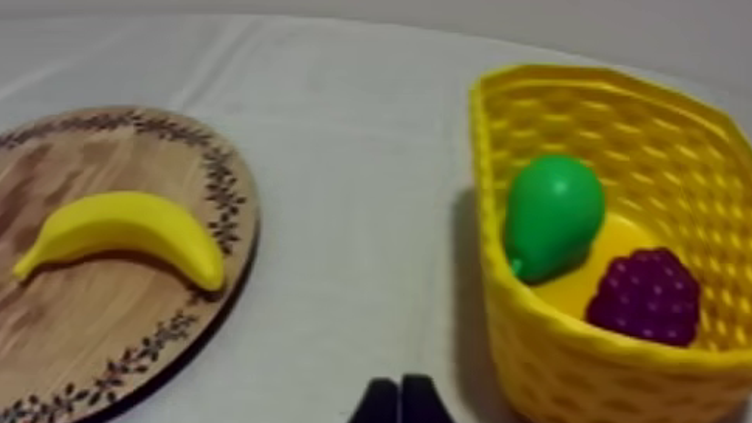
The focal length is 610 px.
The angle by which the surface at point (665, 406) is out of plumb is 5 degrees.
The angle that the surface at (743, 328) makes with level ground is 77 degrees.
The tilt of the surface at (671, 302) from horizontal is 6 degrees.
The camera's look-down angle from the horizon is 42 degrees.
